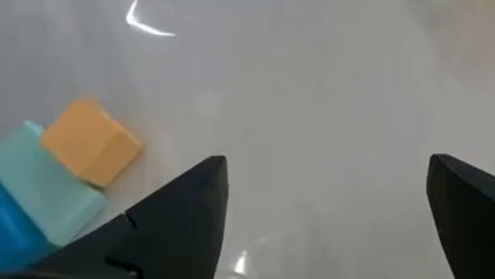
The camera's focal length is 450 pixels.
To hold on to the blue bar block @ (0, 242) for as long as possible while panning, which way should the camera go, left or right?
Left.
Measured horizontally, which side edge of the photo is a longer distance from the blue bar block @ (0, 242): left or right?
Right.
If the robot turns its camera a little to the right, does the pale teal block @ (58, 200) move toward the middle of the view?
No.
